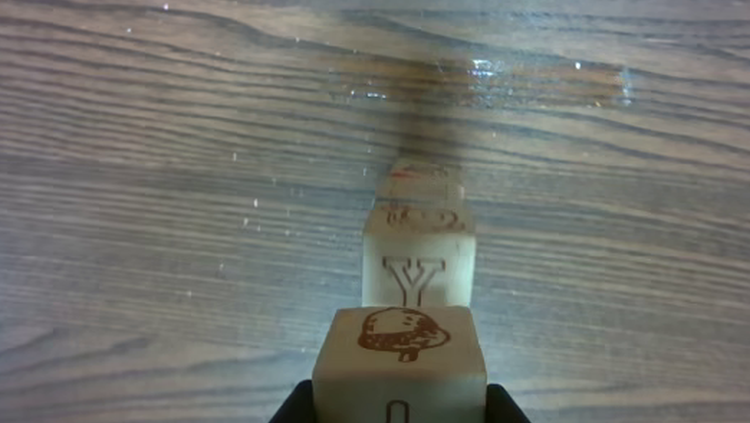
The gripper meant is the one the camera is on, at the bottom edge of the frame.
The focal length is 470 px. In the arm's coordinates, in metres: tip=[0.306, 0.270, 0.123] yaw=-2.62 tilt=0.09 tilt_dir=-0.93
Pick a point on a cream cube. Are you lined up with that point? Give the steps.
Cream cube: pixel (397, 361)
Spot straight below the gripper: (415, 408)
Error right in the picture ≈ -0.004 m
Error up in the picture ≈ 0.016 m
Picture right, in the arm's axes = (cos(yaw), sin(yaw)) = (cos(-2.62), sin(-2.62)) = (-0.867, -0.498)
Picture up, in the arm's axes = (-sin(yaw), cos(yaw)) = (0.498, -0.867)
Move = error right · picture right + error up · picture up = -0.004 · (-0.867, -0.498) + 0.016 · (0.498, -0.867) = (0.011, -0.012) m
Target = tip + move = (0.306, 0.270) + (0.011, -0.012) = (0.317, 0.258) m
Length of the move = √(0.011² + (-0.012)²) = 0.016 m
Lined up (within 0.02 m)? 0.016 < 0.02, so yes
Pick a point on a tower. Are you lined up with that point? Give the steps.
Tower: pixel (420, 261)
Spot straight below the gripper: (415, 408)
Error right in the picture ≈ 0.000 m
Error up in the picture ≈ 0.016 m
Picture right, in the arm's axes = (cos(yaw), sin(yaw)) = (cos(-2.62), sin(-2.62)) = (-0.867, -0.498)
Picture up, in the arm's axes = (-sin(yaw), cos(yaw)) = (0.498, -0.867)
Move = error right · picture right + error up · picture up = 0.000 · (-0.867, -0.498) + 0.016 · (0.498, -0.867) = (0.008, -0.014) m
Target = tip + move = (0.306, 0.270) + (0.008, -0.014) = (0.314, 0.256) m
Length of the move = √(0.008² + (-0.014)²) = 0.016 m
Lined up (within 0.02 m)? 0.016 < 0.02, so yes
